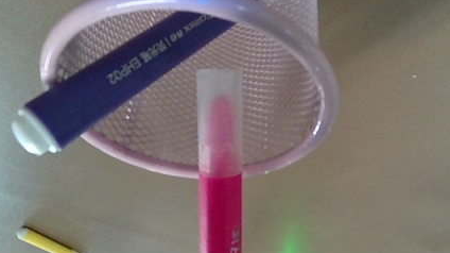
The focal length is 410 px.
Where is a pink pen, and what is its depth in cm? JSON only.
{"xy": [219, 87], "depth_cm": 12.6}
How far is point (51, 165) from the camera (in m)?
0.369
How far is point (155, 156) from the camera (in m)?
0.162
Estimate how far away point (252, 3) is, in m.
0.097
